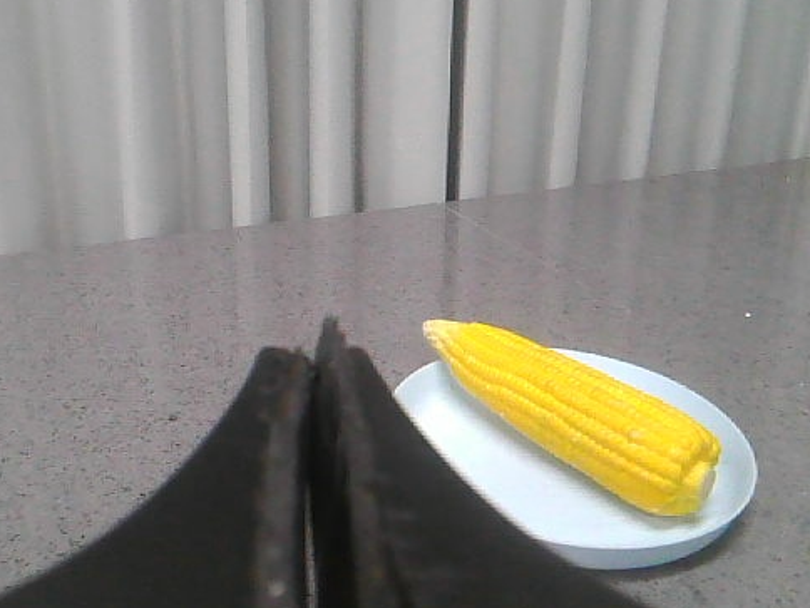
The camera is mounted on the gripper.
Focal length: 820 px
* **the corn long side:** 168 mm
* **required jaw opening for the corn:** 49 mm
